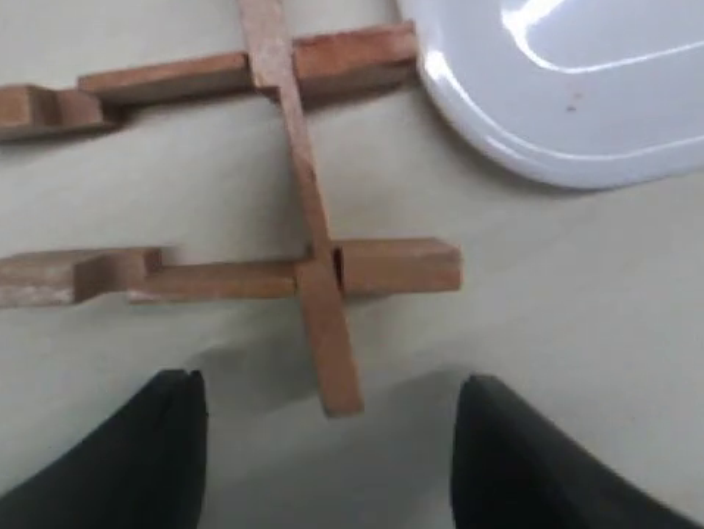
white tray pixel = (606, 110)
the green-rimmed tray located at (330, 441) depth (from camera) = No green-rimmed tray in this image
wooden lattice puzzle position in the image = (307, 175)
